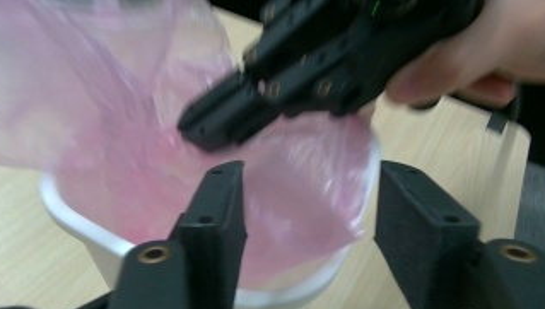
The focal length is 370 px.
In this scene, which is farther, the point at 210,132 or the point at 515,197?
the point at 515,197

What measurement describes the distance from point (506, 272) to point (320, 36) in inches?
5.21

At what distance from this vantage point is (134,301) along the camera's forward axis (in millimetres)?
57

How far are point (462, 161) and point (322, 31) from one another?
0.326 metres

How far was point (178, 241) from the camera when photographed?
0.073 m

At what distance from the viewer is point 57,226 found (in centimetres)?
30.9

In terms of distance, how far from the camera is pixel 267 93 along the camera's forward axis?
6.32 inches

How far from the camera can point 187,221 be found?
0.076 m

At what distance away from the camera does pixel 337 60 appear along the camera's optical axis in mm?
149

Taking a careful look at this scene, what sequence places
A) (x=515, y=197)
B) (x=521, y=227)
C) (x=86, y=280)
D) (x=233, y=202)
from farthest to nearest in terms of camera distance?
(x=521, y=227) → (x=515, y=197) → (x=86, y=280) → (x=233, y=202)

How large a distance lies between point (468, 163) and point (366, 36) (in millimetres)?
336

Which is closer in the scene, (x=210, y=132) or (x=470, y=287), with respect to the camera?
(x=470, y=287)

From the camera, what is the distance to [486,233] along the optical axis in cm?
34.6

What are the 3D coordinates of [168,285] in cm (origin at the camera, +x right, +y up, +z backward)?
(-1.7, -2.2, -6.0)

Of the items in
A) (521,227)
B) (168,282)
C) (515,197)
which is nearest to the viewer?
(168,282)

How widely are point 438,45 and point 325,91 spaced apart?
4.9 cm

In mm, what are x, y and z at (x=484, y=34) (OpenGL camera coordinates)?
(83, 47, -144)

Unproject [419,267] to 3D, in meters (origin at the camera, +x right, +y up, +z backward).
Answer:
(0.032, -0.024, -0.078)

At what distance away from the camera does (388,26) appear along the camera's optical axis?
144mm

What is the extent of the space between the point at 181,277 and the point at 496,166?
45.0cm

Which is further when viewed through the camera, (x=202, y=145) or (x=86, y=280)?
(x=86, y=280)

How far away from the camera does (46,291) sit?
0.268 m
